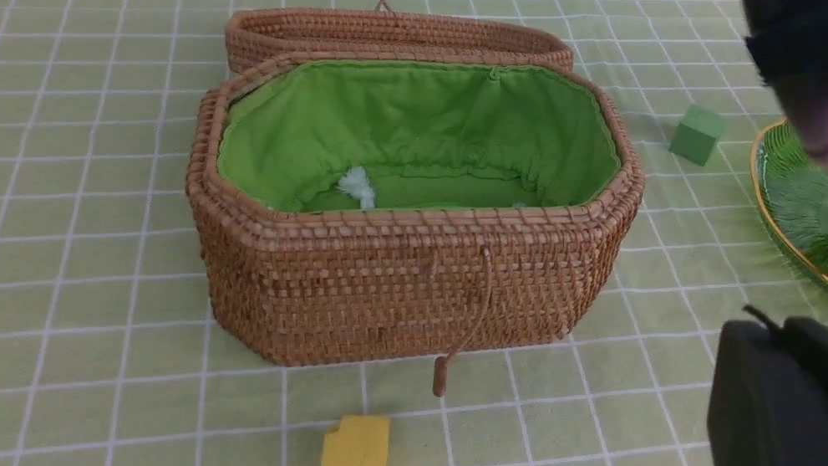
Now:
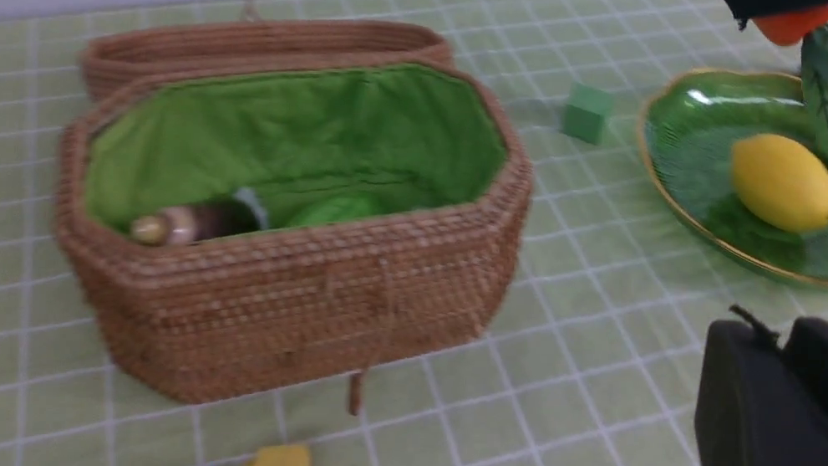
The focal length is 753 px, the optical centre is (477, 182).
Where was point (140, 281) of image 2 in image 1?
[261, 242]
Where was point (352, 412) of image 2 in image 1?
[435, 393]
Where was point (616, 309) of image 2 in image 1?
[705, 330]
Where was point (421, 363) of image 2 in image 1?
[504, 356]
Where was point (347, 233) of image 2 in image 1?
[458, 220]
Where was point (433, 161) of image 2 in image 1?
[538, 163]
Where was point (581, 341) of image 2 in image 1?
[667, 360]
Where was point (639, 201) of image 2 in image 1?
[741, 228]
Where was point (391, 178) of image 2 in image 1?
[495, 174]
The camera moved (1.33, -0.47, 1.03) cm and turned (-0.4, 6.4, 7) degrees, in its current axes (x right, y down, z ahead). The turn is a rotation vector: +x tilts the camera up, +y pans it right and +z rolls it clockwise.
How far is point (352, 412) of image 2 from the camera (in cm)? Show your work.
In image 1: (435, 393)
Lens distortion: small
Corrected for the turn = (435, 393) rotated by (0.4, -6.4, -7) degrees = (376, 398)
Parallax in x = 376 - 352 = 24 px
Pixels from centre = 376 - 477 = -101 px
Depth = (focal length * move right - pixels from centre * move ahead) / parallax = (753 * 1.33 - (-101) * 1.03) / 24 = (1001.49 - (-104.03)) / 24 = 1105.52 / 24 = 46.1 cm
